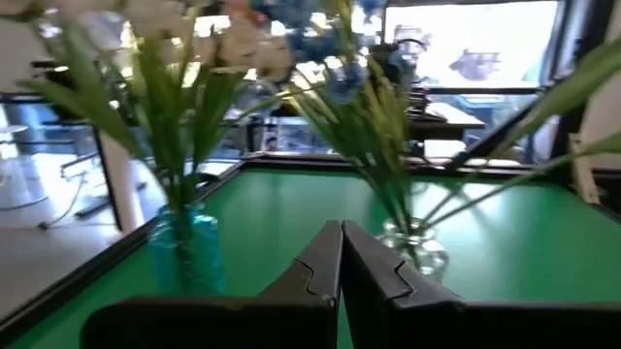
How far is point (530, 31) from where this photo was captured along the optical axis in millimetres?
3074

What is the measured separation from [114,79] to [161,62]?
0.05 metres

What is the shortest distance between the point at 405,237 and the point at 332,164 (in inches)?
21.23

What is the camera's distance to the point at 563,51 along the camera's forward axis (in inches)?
112.34

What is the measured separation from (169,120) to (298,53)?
0.11 metres

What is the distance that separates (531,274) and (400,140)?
282 mm

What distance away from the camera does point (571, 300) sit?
0.36 m

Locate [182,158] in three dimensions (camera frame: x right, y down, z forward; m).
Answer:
(-0.102, -0.015, 0.244)

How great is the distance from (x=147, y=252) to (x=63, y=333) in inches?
5.96

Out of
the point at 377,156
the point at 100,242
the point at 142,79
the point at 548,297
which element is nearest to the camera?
the point at 142,79

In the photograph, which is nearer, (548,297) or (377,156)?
(377,156)

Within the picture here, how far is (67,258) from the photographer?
2150 mm

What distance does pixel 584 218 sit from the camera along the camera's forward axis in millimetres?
552

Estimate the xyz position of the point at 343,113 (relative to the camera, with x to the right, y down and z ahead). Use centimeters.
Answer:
(2.6, -5.4, 26.7)

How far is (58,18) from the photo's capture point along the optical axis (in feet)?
0.67

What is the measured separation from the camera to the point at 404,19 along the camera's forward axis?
11.238ft

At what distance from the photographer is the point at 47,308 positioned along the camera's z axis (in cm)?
34.4

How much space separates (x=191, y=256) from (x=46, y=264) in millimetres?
2546

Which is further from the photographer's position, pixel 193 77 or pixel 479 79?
pixel 479 79

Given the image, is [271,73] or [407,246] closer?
[271,73]

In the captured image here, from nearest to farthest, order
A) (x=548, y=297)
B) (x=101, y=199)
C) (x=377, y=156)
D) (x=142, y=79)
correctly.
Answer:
(x=142, y=79), (x=377, y=156), (x=548, y=297), (x=101, y=199)

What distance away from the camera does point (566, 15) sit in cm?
278.3

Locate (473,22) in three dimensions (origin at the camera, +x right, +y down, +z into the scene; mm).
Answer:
(1647, -1596, 3195)
